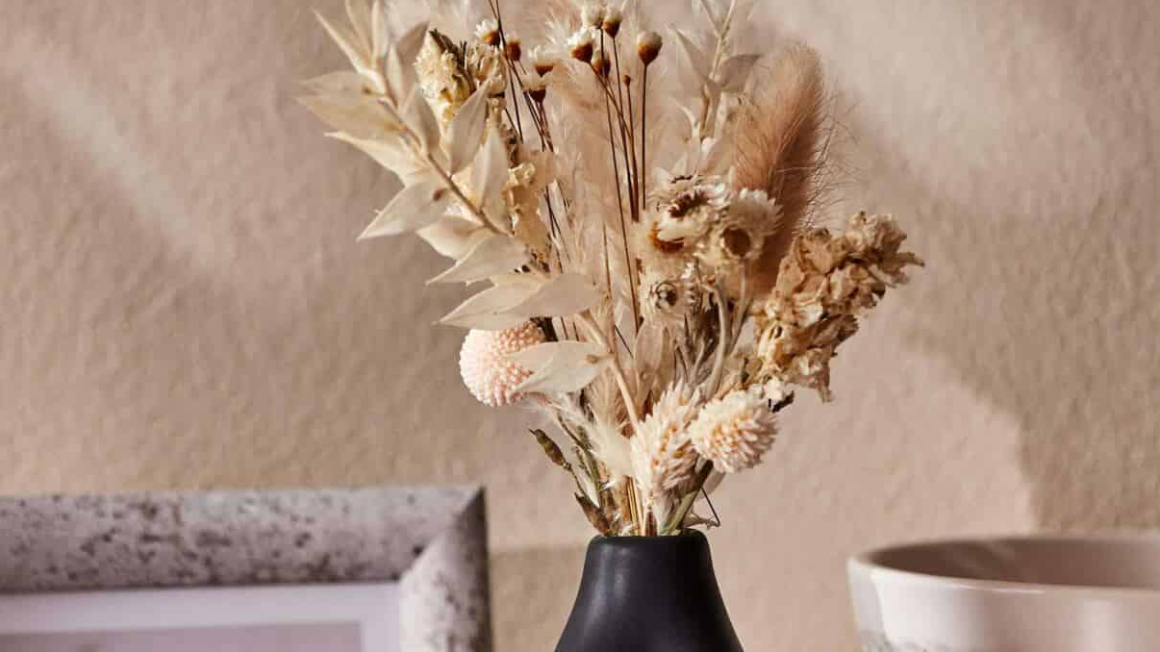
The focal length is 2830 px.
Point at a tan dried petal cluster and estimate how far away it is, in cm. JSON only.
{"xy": [828, 296], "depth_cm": 70.8}
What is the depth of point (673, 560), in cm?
72.7
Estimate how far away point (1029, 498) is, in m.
0.87
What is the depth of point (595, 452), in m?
0.74
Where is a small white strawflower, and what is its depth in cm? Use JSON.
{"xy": [664, 445], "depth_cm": 71.7}
